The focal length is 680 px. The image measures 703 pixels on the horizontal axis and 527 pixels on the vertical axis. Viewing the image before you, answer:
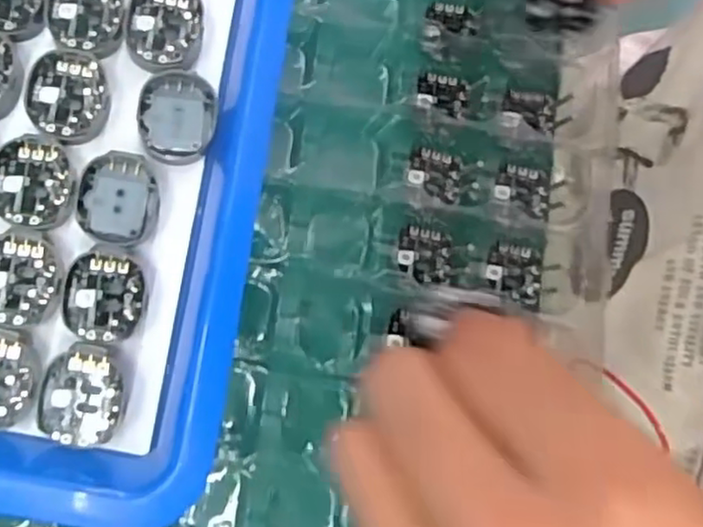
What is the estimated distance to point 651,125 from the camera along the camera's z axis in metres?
0.324

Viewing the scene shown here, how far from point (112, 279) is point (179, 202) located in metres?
0.033

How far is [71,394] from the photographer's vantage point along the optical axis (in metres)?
0.188

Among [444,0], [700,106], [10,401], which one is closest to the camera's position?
[10,401]

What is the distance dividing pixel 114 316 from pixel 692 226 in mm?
240

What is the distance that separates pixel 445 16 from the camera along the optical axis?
26.9 centimetres

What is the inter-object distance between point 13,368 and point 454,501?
0.409 feet

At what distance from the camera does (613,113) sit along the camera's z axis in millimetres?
337

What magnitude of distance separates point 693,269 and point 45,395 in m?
0.255

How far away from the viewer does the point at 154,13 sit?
0.675 ft

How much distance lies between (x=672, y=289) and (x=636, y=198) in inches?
1.73

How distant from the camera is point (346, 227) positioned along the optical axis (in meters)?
0.251

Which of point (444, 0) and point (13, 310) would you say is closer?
point (13, 310)

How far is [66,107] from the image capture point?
0.196 metres

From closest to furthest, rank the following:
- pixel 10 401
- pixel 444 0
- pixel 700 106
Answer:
1. pixel 10 401
2. pixel 444 0
3. pixel 700 106

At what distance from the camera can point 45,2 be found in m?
0.197

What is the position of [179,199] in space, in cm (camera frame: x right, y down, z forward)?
(-5.5, -2.0, 21.0)

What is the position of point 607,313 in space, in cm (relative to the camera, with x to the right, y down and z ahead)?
(10.3, 1.9, 31.8)

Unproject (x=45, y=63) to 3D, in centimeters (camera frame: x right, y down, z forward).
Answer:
(-9.5, -6.2, 19.3)

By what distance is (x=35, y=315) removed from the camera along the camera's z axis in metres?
0.188

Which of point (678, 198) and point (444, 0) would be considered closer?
point (444, 0)
